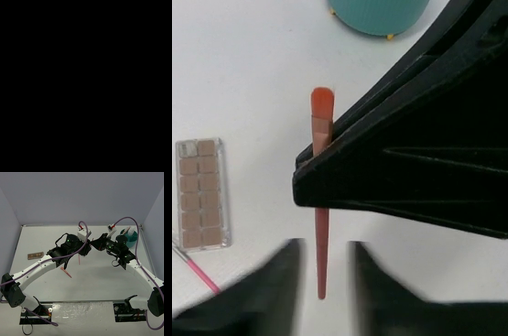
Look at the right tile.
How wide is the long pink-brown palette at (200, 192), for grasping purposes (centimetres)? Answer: 5.3
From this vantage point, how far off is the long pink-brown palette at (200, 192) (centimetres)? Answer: 39.5
